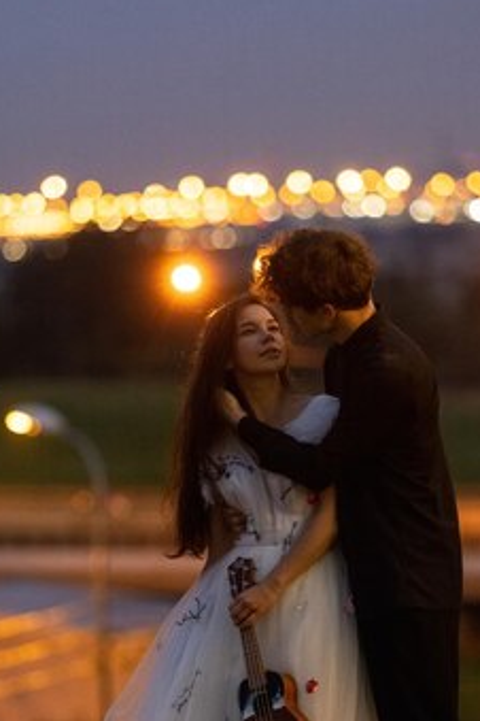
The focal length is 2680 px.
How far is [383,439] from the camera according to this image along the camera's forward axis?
261 inches

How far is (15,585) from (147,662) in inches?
1781

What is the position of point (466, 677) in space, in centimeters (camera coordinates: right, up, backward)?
(361, -505, -4263)

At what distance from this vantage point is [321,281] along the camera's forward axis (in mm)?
6675

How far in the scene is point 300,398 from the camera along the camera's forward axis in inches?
275

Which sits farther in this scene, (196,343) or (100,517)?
(100,517)

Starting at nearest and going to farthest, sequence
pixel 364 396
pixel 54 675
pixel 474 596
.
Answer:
pixel 364 396
pixel 54 675
pixel 474 596

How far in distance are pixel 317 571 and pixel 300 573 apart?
7 cm

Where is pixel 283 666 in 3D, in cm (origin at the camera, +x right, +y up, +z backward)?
(11, -78, -683)

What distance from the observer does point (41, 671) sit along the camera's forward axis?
109 ft

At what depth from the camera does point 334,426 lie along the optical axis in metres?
6.73

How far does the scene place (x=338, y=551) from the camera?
6893mm

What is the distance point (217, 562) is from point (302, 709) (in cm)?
53

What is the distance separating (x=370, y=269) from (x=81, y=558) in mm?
49516

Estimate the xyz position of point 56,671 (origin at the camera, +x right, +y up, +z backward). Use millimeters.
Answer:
(-2240, -3779, -32547)

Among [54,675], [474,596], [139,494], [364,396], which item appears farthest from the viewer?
[139,494]

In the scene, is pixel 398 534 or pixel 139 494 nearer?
pixel 398 534

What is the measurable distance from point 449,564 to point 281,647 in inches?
19.6

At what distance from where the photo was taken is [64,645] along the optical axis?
116ft

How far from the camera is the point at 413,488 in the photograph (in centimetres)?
668

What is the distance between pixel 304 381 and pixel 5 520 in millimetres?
53710

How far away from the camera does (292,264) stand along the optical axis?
670 centimetres

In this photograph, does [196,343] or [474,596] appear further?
[474,596]
